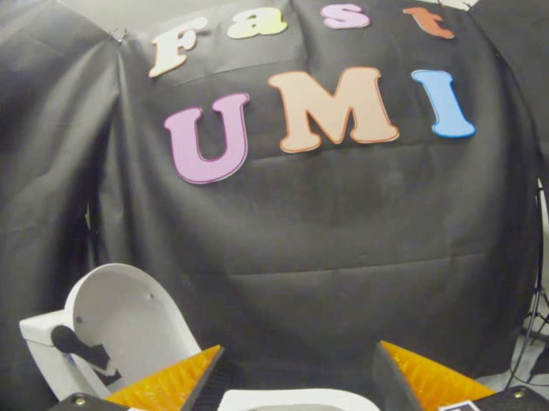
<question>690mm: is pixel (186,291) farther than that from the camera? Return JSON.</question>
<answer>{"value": true}</answer>
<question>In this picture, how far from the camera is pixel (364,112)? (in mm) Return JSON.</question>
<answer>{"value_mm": 802}</answer>
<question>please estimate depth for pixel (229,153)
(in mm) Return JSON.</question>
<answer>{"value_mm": 895}</answer>
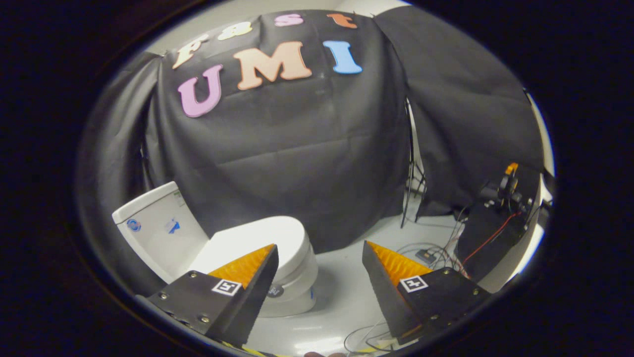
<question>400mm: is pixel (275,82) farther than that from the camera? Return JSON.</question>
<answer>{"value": true}</answer>
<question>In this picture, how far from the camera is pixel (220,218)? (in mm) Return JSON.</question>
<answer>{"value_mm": 794}</answer>
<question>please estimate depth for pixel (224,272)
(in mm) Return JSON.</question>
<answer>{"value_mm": 81}</answer>
